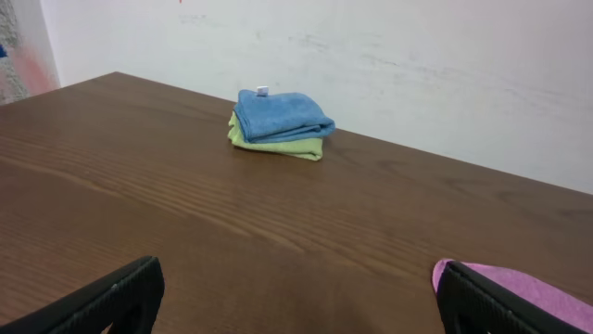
Estimate the left/right move needed to align the gripper with the purple cloth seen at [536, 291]. Give it in millimeters. Roughly is fine. right 264
For alignment with the purple cloth, how much vertical motion in the tool frame does the gripper need, in millimeters? Roughly is fine. down 198
In the direction the fingers point, how far is the purple cloth ahead of the jaws, in millimeters? Roughly is fine. Just the number. 167
